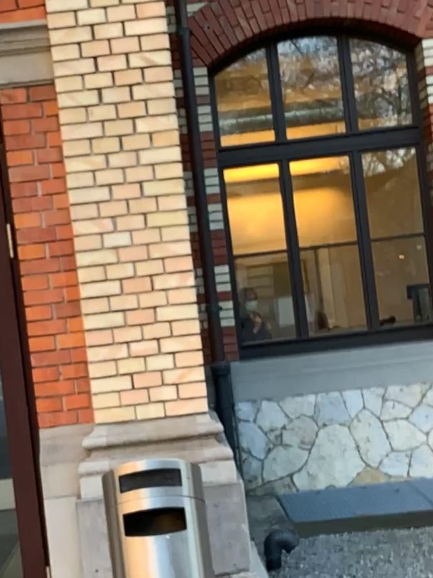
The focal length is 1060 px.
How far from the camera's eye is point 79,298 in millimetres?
4690

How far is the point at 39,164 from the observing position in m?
4.77

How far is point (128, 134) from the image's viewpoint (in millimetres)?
4642

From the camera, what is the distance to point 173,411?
464 cm

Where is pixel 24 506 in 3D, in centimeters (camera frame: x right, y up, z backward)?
(-90, -103, -493)

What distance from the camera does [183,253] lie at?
185 inches

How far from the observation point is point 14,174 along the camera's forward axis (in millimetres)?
4840

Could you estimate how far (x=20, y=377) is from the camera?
488cm

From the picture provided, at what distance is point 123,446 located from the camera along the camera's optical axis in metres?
4.59

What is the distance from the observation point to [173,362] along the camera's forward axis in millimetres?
4652
